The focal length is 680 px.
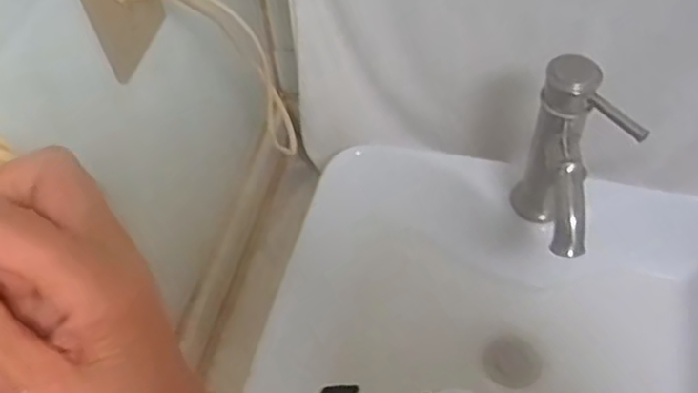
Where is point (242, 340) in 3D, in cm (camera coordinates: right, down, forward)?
(-12.8, 17.6, 83.9)

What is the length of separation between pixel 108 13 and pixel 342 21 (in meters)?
0.300

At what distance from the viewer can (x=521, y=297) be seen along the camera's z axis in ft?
2.508

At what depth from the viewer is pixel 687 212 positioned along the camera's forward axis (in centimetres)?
67.4

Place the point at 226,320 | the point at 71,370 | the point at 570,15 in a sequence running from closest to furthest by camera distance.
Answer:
the point at 71,370 < the point at 570,15 < the point at 226,320

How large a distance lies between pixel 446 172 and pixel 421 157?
0.032 m

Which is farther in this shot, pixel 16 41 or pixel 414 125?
pixel 414 125

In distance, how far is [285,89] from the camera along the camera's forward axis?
0.938 m

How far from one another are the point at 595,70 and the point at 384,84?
0.302 m

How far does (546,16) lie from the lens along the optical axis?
0.716m

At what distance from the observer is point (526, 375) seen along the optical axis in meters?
0.717

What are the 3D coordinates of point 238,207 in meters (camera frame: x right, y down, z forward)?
(-0.128, 0.014, 0.822)

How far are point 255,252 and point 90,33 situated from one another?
1.359ft

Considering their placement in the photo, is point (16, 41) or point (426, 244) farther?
point (426, 244)

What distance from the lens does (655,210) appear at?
69.7 cm

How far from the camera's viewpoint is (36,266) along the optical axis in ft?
0.774

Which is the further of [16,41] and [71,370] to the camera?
[16,41]

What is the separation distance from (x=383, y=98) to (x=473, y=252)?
22.0cm

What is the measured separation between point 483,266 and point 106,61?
0.441 meters

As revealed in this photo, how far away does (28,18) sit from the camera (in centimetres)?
46.1

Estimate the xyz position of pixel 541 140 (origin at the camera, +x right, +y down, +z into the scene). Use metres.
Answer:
(0.181, -0.052, 0.635)

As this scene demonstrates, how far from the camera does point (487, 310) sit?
0.751 m

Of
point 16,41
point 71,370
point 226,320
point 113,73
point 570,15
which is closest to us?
point 71,370
